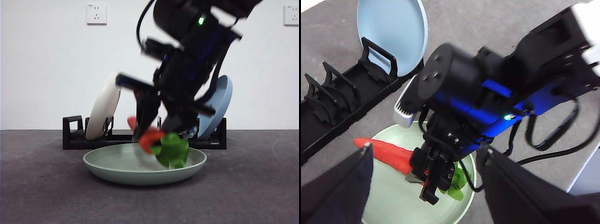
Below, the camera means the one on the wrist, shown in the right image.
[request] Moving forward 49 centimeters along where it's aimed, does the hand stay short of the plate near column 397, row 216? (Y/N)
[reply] N.
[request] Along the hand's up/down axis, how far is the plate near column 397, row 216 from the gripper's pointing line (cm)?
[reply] down 25.0
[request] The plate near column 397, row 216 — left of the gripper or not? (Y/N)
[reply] Y.
